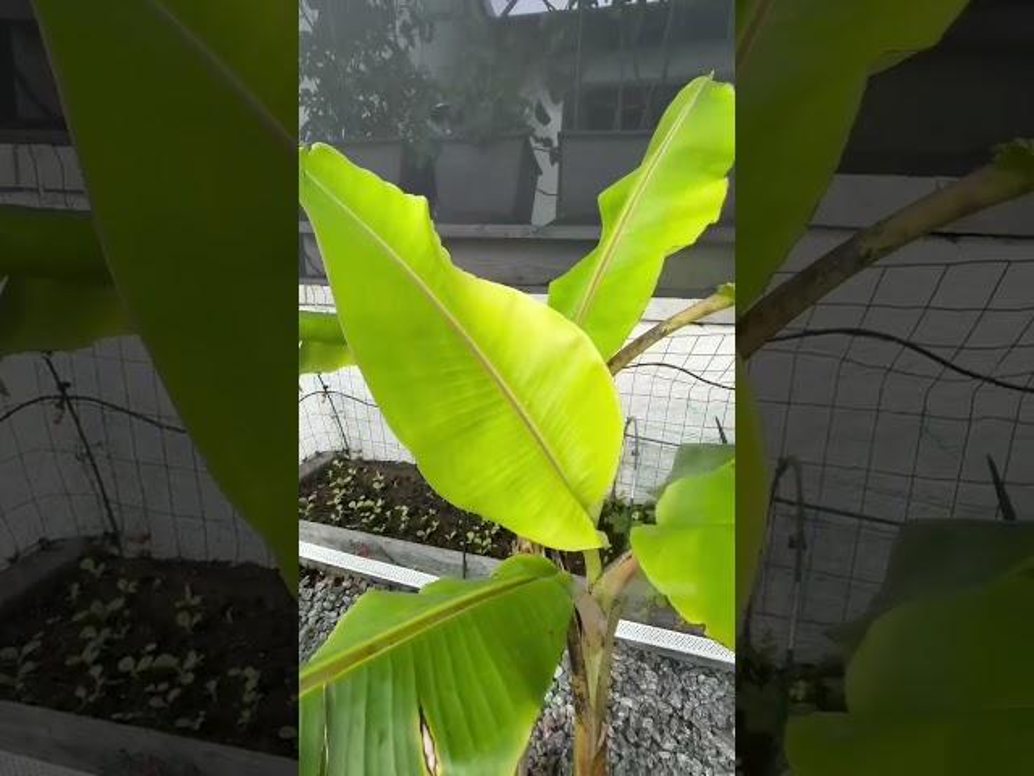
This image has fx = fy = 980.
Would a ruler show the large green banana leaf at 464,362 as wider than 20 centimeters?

Yes.

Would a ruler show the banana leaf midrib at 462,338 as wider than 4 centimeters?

No.

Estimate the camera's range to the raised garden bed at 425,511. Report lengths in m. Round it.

2.36 meters.

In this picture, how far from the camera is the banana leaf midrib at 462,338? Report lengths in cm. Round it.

165 centimeters.

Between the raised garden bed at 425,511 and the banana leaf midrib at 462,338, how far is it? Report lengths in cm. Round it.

82 centimeters.

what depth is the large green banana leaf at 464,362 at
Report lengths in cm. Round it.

166 centimeters.

